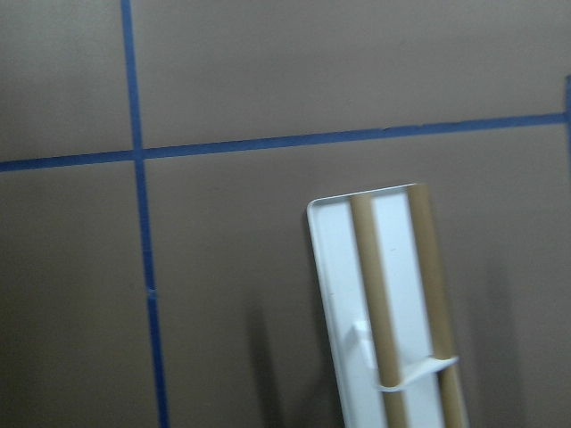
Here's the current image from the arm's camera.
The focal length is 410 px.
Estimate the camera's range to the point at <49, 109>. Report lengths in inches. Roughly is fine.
Somewhere near 16 inches.

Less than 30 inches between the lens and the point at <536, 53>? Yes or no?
Yes.

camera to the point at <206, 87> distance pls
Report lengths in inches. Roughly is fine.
Close to 16 inches.

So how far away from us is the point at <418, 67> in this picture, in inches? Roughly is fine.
That's 15 inches.

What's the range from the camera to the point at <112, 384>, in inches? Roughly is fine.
Close to 16 inches.

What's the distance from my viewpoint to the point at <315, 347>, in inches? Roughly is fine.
That's 15 inches.

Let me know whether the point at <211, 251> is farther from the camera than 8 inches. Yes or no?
Yes.

